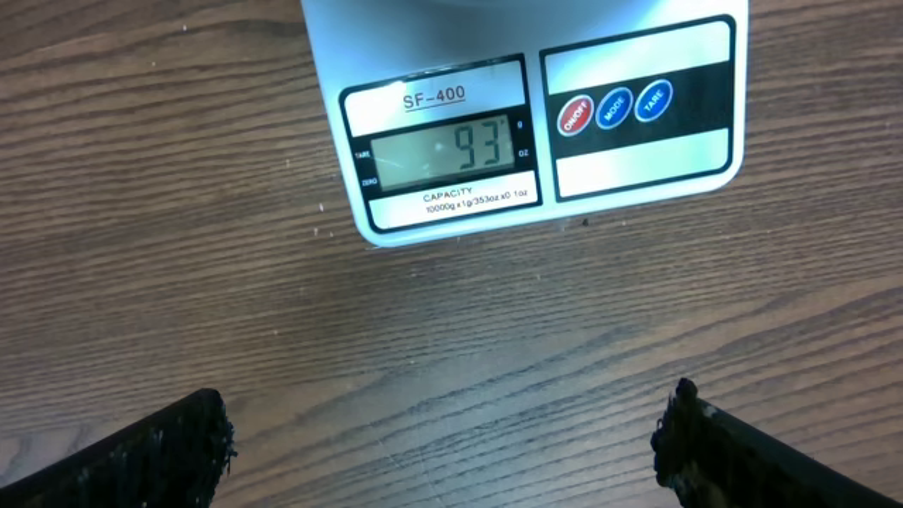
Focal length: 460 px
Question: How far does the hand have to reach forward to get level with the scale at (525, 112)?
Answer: 10.4 centimeters.

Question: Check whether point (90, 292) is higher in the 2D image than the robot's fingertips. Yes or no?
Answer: Yes.

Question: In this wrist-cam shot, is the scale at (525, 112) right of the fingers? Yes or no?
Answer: Yes.

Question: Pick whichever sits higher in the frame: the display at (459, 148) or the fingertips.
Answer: The display at (459, 148).

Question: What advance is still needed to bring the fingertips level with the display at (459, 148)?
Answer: 10.2 centimeters.

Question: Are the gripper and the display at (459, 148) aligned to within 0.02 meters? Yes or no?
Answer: No.

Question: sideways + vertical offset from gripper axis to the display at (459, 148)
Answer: 0.3 centimeters to the right, 3.2 centimeters up.

